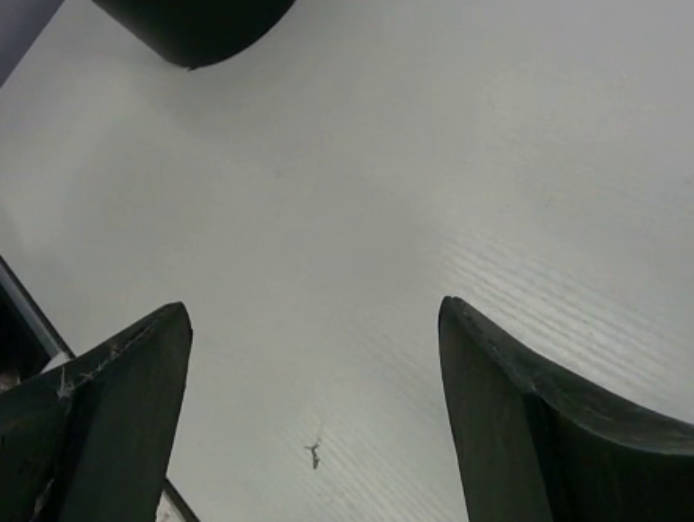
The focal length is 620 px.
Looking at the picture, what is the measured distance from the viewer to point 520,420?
0.085m

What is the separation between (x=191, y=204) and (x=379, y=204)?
0.497 ft

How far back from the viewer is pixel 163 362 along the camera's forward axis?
4.97 inches

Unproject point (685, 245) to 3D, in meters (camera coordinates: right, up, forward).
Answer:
(0.152, 0.007, 0.278)

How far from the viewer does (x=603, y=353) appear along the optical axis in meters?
0.279

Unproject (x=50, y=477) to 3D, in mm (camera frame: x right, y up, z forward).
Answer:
(-37, -27, 78)

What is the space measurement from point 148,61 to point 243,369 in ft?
1.028

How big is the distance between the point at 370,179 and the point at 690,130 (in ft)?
0.558

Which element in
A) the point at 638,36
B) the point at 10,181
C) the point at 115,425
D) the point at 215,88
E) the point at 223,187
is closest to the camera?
the point at 115,425

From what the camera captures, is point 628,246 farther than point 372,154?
No

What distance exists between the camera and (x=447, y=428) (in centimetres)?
30.0

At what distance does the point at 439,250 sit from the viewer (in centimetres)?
33.5

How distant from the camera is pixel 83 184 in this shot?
1.688ft

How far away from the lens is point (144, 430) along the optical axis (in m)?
0.115

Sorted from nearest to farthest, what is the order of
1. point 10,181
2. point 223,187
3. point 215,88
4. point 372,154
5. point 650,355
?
point 650,355, point 372,154, point 223,187, point 215,88, point 10,181

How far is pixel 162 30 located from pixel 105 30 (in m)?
0.171

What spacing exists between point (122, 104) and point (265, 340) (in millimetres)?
285

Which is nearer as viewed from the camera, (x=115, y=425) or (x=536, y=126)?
(x=115, y=425)

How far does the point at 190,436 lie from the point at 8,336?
0.678ft

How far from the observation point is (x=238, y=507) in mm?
339

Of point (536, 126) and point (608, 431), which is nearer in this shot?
point (608, 431)

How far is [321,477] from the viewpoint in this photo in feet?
1.055

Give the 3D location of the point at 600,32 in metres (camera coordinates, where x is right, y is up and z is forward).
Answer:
(0.140, 0.126, 0.336)
